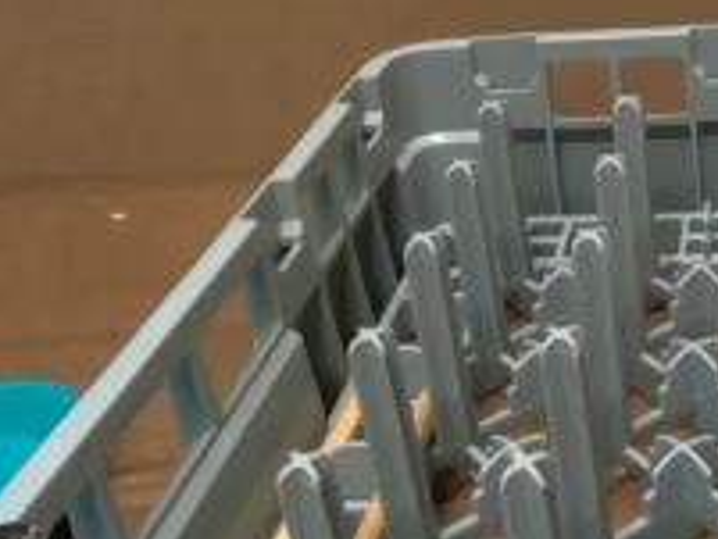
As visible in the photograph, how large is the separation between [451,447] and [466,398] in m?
0.017

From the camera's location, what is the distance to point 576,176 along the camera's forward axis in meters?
0.499

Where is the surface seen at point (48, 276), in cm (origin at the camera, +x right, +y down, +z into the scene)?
(-14.5, 0.2, 61.1)

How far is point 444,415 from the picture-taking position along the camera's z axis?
38.8 centimetres

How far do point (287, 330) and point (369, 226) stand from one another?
0.085 meters

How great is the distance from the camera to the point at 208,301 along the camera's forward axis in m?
0.344

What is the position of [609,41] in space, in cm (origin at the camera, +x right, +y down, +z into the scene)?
(10.4, -9.5, 47.0)

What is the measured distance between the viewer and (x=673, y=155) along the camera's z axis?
1.582ft

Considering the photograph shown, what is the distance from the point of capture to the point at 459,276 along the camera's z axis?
0.474m

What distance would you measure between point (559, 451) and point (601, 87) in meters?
0.205

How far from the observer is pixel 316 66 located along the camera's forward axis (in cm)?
63.2

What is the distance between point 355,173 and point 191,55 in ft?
0.743

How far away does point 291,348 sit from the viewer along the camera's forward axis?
0.389m

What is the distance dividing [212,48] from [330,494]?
0.409 m

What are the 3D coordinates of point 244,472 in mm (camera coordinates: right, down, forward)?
(-30, 58, 357)

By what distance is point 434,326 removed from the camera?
38.1cm

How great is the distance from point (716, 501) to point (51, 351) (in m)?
0.316

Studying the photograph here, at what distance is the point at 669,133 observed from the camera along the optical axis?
479 millimetres
